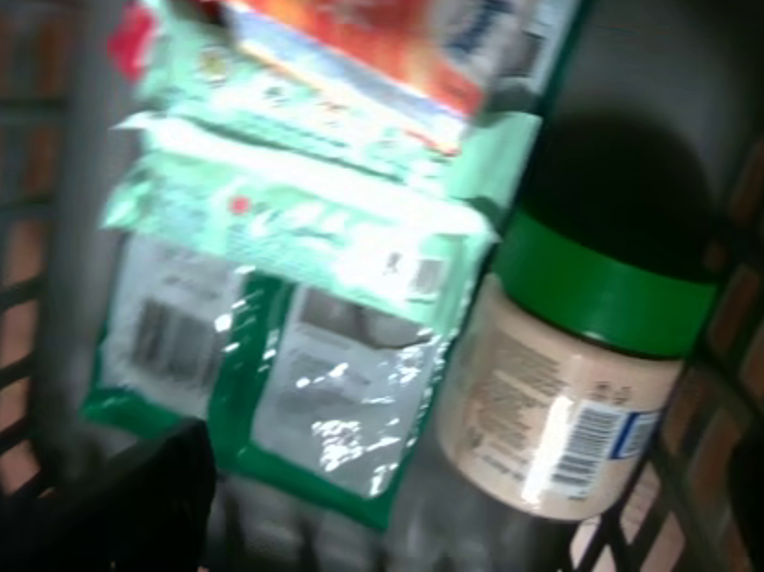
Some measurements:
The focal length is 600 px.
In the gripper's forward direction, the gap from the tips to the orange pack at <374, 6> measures 10.0 centimeters.
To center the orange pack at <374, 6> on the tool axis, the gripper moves 2.4 centimeters to the left and 5.8 centimeters up.
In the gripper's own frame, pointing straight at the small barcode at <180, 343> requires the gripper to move down.
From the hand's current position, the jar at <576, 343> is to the right.
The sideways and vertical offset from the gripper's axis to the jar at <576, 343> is 3.1 centimeters to the right and 2.7 centimeters down.
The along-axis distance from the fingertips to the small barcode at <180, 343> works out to 13.0 centimeters.
